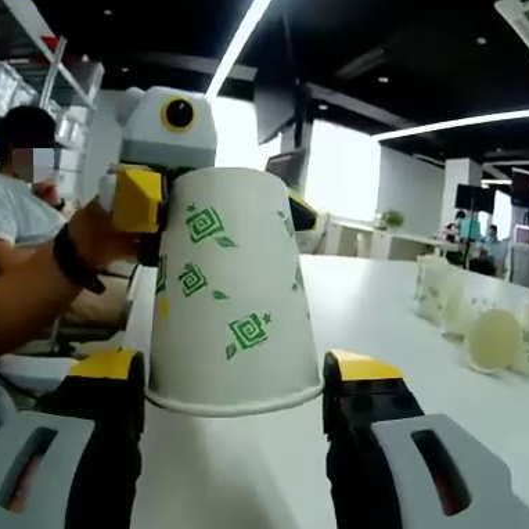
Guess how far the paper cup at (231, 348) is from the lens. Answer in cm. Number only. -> 8.7
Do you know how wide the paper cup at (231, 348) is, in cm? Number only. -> 5.3
